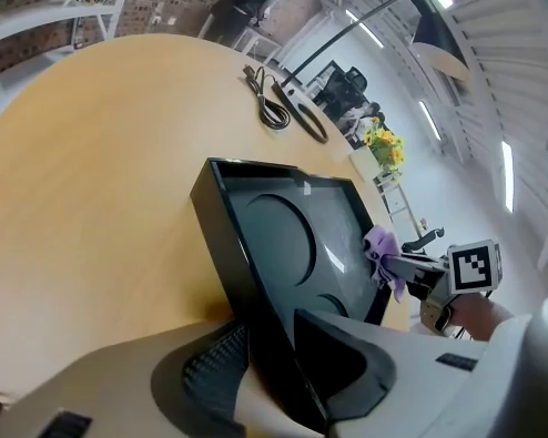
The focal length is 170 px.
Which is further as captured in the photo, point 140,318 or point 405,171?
point 405,171

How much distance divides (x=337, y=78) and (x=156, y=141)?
2.154 m

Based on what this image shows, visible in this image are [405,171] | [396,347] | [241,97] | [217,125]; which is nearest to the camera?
[396,347]

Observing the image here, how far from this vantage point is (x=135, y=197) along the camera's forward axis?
0.342 ft

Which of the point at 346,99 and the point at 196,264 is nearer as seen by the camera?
the point at 196,264

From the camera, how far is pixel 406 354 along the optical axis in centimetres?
4.1

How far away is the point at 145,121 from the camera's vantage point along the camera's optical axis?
13.3 cm

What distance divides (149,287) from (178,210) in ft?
0.198

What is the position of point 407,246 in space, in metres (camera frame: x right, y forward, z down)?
(2.595, 2.726, 0.515)

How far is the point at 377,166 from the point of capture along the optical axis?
0.505m

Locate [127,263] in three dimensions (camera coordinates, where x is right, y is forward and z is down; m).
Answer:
(-0.095, 0.086, 0.028)

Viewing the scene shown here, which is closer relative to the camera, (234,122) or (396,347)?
(396,347)

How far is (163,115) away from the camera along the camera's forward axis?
0.148 metres

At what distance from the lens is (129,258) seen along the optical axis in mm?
88

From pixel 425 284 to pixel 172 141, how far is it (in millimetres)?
374

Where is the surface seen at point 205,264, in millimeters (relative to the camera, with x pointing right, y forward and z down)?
(-51, 118, 34)

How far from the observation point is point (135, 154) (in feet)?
0.379

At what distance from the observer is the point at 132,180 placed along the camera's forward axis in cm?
10.7

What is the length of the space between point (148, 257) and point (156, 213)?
0.109 feet

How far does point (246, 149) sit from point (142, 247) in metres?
0.162

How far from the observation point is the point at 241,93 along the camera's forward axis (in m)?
0.265

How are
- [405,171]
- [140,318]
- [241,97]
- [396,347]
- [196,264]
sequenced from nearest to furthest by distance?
[396,347] → [140,318] → [196,264] → [241,97] → [405,171]

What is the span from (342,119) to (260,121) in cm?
207.2
